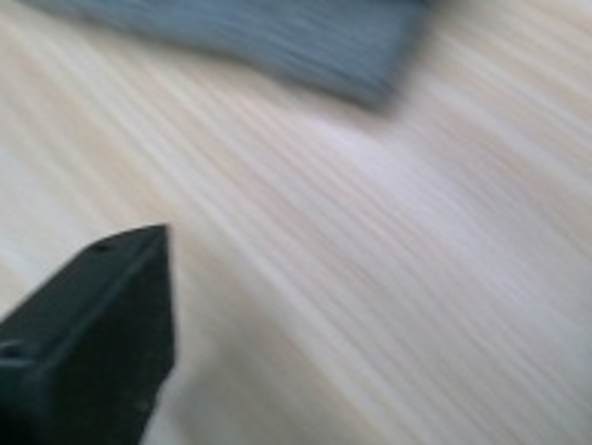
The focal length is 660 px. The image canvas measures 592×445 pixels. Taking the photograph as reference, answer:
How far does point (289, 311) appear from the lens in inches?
4.41

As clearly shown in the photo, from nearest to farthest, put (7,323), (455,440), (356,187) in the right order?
(7,323), (455,440), (356,187)

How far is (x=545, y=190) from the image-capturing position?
0.380 feet

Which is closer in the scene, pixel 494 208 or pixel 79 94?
pixel 494 208

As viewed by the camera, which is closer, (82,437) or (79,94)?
(82,437)

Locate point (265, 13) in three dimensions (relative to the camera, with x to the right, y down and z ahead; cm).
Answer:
(-0.6, -4.1, 13.0)

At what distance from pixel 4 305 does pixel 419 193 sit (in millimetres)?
76

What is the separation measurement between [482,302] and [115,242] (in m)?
0.061

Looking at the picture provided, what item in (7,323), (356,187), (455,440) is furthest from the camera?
(356,187)

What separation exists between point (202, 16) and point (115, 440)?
86 millimetres

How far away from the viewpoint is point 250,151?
0.416 feet

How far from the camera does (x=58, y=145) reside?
0.133m

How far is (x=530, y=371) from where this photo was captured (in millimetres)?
103

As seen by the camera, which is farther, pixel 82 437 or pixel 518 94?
pixel 518 94

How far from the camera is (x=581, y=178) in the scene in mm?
116

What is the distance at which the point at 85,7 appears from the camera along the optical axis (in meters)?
0.138

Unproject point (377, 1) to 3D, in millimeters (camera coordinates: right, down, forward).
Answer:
(17, -44, 130)

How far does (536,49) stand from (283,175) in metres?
0.058

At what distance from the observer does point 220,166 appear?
0.126 m

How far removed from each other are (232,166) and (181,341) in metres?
0.034

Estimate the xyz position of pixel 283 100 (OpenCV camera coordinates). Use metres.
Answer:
(-0.002, -0.024, 0.131)

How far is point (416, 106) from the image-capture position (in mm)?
127
